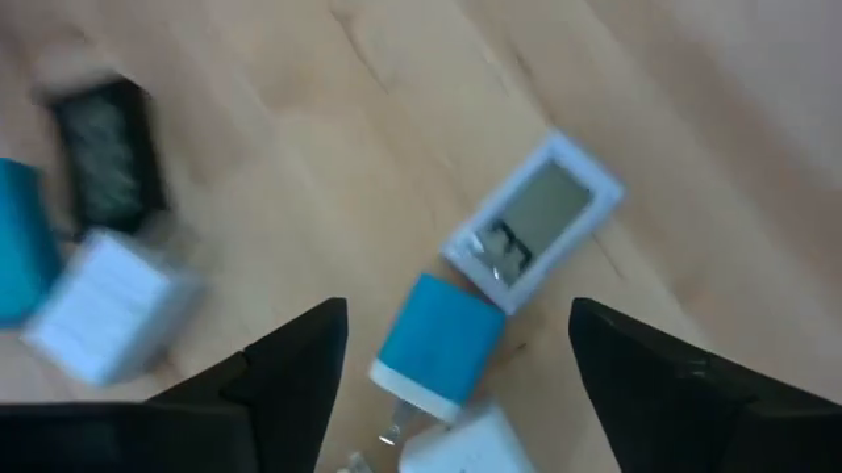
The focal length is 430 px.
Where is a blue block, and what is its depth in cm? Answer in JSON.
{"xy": [440, 344], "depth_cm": 13.4}
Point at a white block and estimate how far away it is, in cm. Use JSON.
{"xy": [113, 309], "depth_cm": 15.1}
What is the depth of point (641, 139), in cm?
16.9
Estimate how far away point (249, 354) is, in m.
0.073
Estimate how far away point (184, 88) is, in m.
0.184
